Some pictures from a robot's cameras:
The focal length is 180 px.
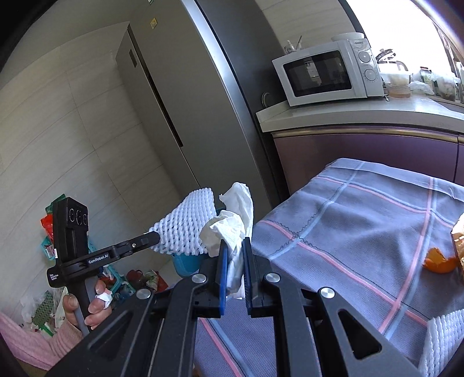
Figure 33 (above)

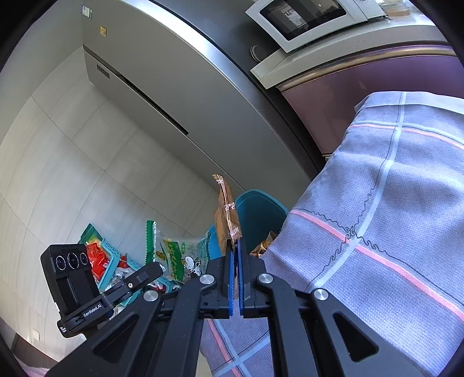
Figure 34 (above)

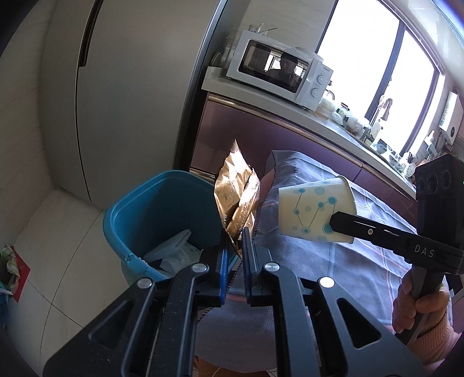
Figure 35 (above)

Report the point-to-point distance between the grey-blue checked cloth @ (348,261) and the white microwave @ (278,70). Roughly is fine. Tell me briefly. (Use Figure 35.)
roughly 76 centimeters
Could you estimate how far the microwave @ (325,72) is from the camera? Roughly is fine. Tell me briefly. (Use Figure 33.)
About 51 centimeters.
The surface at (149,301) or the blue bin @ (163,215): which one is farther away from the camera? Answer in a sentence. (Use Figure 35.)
It would be the blue bin @ (163,215).
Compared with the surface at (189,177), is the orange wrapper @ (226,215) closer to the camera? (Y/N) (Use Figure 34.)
Y.
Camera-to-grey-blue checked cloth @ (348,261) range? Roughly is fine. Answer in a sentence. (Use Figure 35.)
The grey-blue checked cloth @ (348,261) sits about 21 centimeters away.
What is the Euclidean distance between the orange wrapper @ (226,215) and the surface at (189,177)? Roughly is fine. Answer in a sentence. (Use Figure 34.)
It comes to 133 centimeters.
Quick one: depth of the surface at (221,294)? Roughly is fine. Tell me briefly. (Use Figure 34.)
About 7 centimeters.
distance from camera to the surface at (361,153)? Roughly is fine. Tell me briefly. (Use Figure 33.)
45 centimeters, roughly.
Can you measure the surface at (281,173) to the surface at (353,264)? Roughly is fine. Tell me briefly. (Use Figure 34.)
Close to 66 centimeters.
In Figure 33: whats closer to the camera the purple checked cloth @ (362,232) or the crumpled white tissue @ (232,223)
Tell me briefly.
the crumpled white tissue
